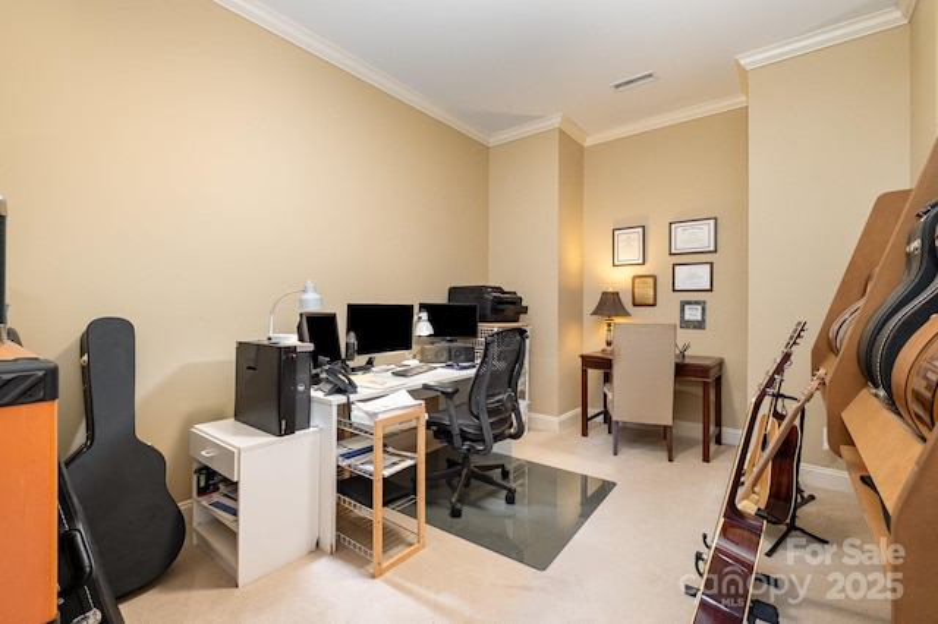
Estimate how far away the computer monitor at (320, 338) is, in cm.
252.0
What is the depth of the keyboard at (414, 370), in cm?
289.3
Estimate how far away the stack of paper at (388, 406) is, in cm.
210.2
